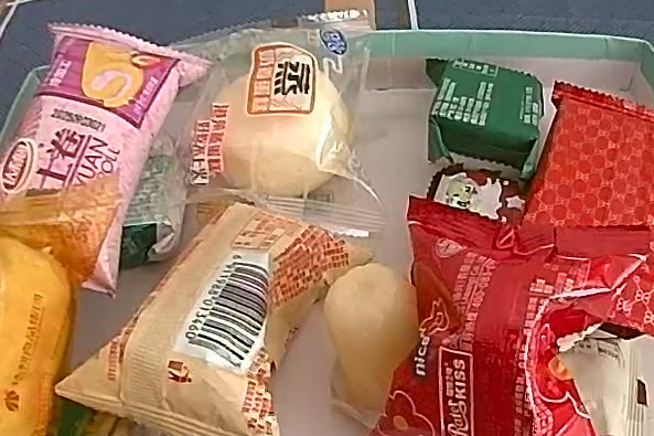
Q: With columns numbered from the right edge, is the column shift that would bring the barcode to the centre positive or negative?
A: negative
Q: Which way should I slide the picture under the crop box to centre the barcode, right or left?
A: right
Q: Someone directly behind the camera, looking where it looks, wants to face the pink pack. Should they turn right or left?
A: left
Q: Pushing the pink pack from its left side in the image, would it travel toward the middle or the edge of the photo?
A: the middle
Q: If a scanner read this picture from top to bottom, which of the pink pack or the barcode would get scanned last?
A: the barcode
